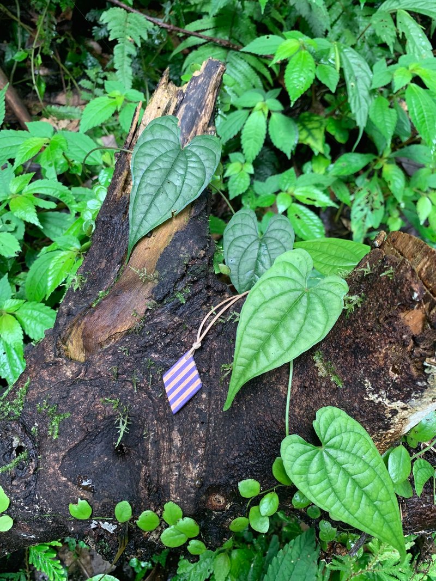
The purple and orange striped pendant seen at (x=182, y=381) measures 3.0 centimeters across.
In real life, the heart-shaped leaf seen at (x=283, y=317) is about 12.2 centimeters long.
The overall length of the purple and orange striped pendant seen at (x=182, y=381) works out to 5.2 centimeters.
From the purple and orange striped pendant seen at (x=182, y=381) to the small round leaf seen at (x=399, y=464) it is 17.5 centimeters.
Edge to edge, the small round leaf seen at (x=399, y=464) spans 1.7 centimeters.
